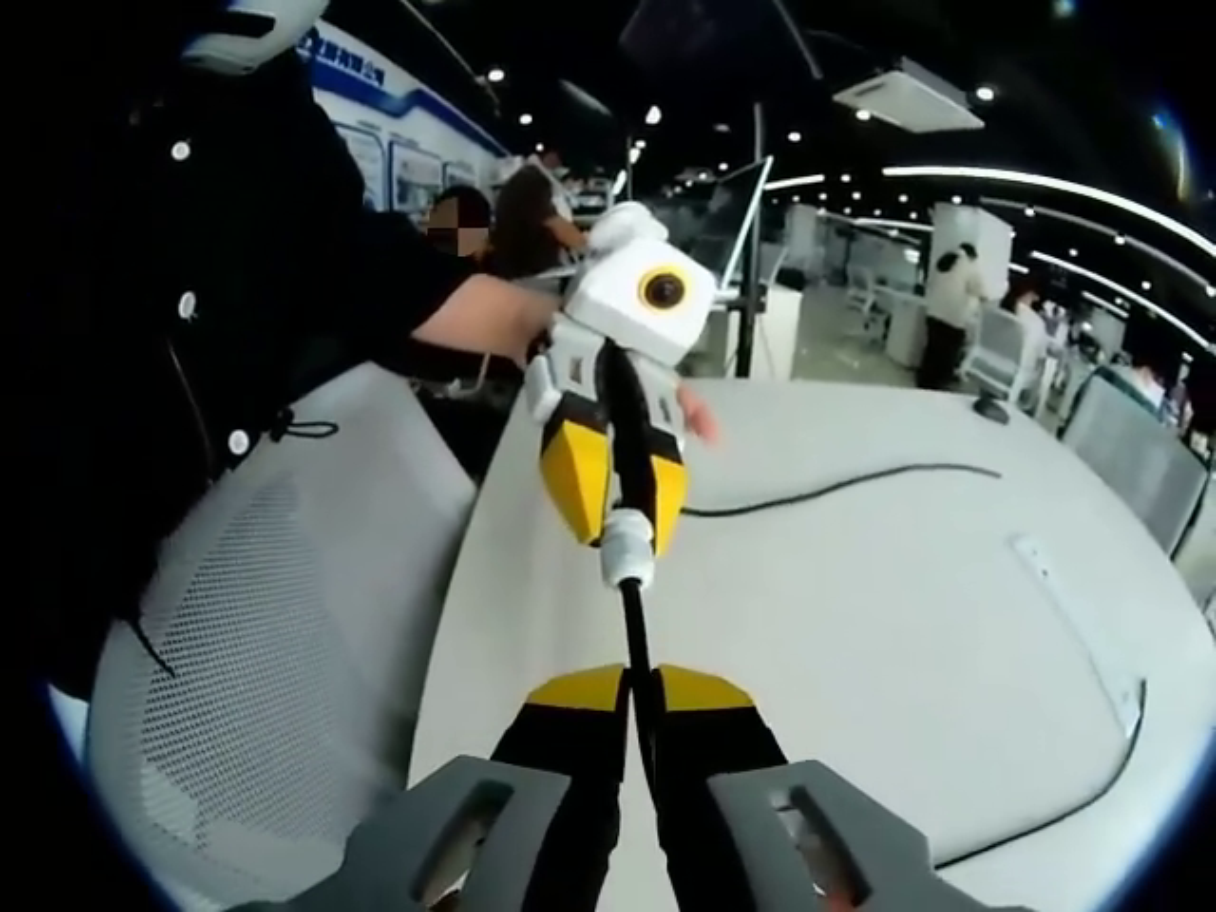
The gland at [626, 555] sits six inches from the camera.
